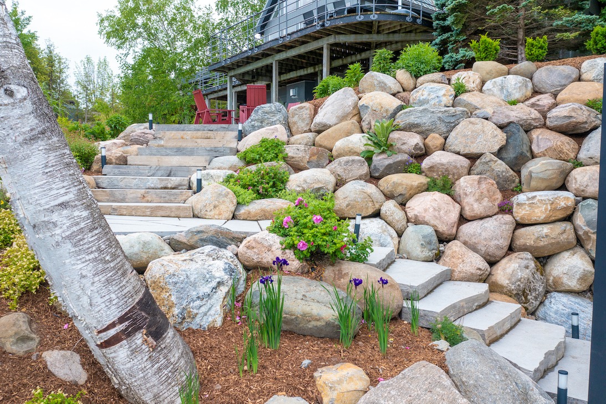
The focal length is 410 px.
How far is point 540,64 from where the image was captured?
27.6 feet

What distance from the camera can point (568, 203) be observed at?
565 cm

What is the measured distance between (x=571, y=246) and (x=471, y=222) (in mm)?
1313

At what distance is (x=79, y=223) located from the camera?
2.04 m

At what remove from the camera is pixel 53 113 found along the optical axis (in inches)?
85.8

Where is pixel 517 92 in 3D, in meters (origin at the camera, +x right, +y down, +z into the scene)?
(4.12, -2.10, 7.86)

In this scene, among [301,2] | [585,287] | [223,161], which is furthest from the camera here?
[301,2]

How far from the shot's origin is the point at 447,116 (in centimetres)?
727

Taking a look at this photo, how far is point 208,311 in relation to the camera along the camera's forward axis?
10.3ft

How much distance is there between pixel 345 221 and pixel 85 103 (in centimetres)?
3513

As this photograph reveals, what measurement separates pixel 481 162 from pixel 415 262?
249cm

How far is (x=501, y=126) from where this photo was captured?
7.02 metres

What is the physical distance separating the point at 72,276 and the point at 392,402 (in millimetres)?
1882

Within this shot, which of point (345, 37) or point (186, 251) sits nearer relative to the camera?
point (186, 251)

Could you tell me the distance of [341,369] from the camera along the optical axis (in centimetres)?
269

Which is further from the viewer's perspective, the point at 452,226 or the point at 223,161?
the point at 223,161

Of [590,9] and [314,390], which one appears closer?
[314,390]

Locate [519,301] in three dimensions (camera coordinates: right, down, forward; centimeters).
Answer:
(286, 131, 540)

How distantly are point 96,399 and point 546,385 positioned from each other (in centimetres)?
355

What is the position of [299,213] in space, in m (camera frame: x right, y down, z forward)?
(-0.04, 0.12, 4.04)

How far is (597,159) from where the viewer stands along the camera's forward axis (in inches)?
244

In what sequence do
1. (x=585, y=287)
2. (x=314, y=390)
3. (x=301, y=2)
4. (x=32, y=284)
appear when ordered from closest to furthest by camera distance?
(x=314, y=390) < (x=32, y=284) < (x=585, y=287) < (x=301, y=2)

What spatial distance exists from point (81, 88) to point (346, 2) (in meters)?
26.7
